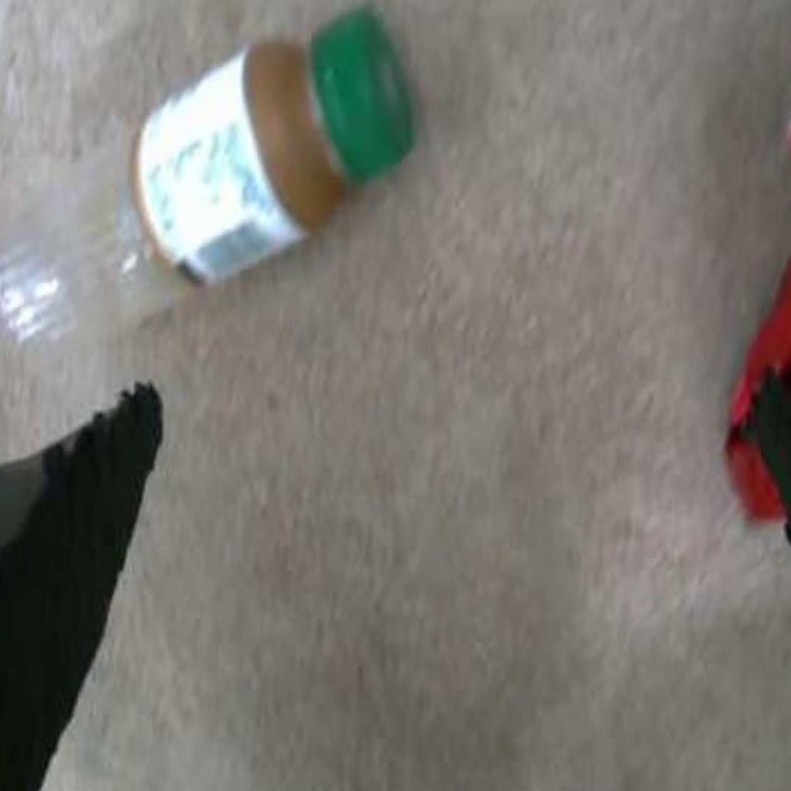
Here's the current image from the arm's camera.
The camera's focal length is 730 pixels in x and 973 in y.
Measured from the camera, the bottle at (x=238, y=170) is 23.4 cm away.
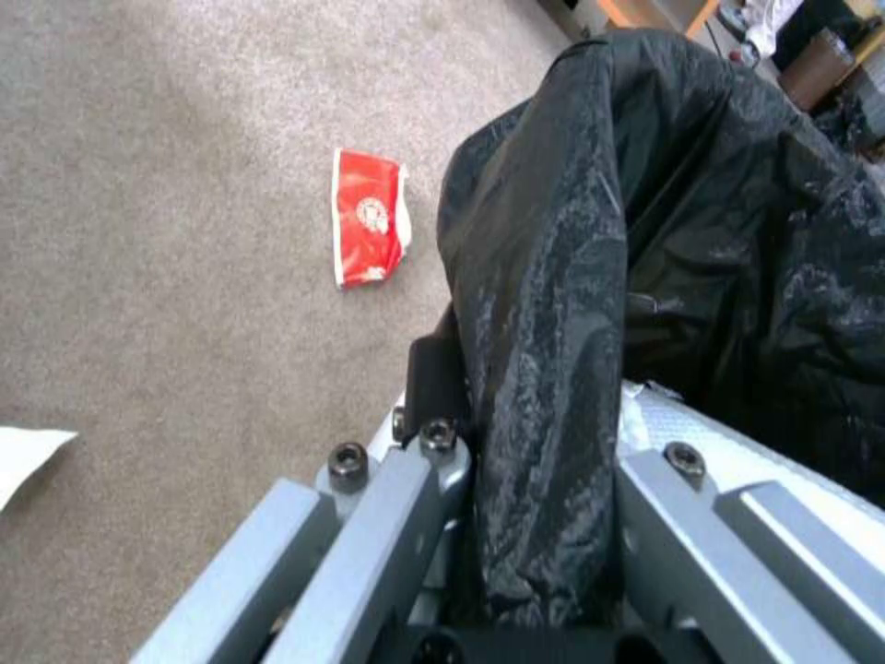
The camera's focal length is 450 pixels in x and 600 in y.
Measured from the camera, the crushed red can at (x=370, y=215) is 57.0 cm away.
